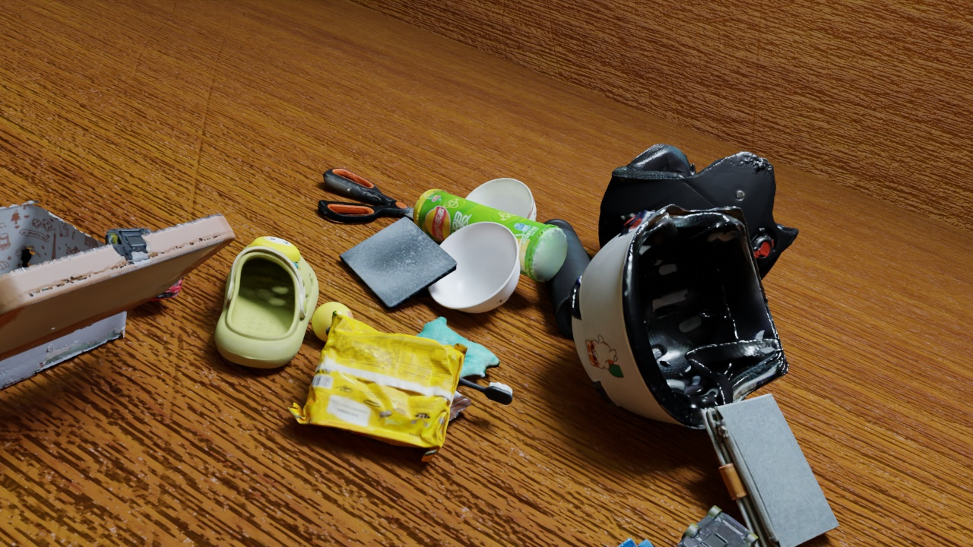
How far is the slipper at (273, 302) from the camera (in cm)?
67.1
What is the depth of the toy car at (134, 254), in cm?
66.8
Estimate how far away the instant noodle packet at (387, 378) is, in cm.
58.9
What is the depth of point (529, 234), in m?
0.868
